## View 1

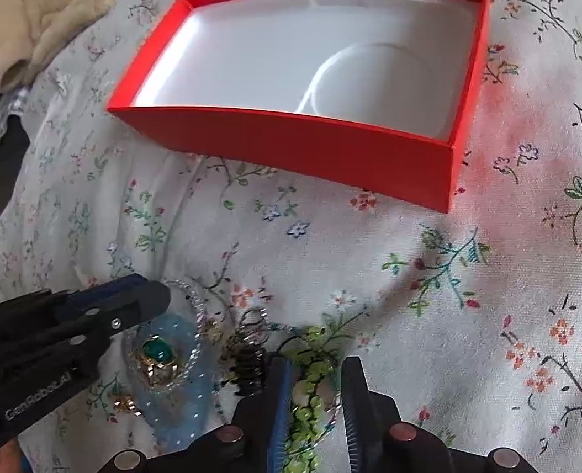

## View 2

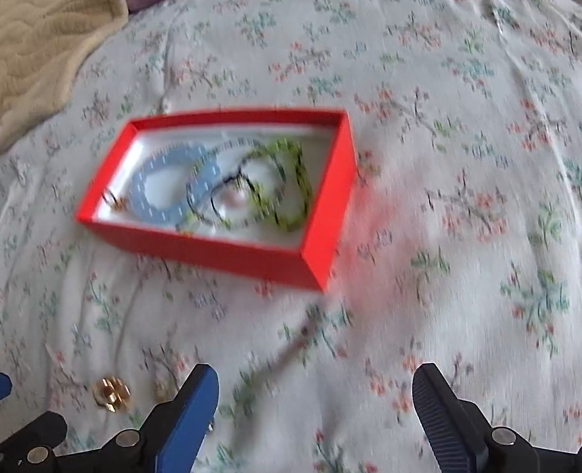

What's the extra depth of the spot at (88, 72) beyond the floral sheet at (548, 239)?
235 millimetres.
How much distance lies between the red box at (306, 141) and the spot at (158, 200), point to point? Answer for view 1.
114 millimetres.
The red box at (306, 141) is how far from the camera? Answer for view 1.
120 millimetres.
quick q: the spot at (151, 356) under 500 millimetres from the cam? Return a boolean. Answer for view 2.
True
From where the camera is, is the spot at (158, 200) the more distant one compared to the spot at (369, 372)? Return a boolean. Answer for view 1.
True
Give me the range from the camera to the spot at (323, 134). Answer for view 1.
109 millimetres.
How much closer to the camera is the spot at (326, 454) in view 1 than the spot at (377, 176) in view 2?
101 millimetres.
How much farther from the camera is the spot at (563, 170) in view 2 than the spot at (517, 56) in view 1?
53 millimetres.
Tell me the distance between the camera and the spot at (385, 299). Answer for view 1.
130 millimetres.
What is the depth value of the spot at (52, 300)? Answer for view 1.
155 millimetres.
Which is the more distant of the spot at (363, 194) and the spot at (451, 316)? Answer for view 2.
The spot at (363, 194).
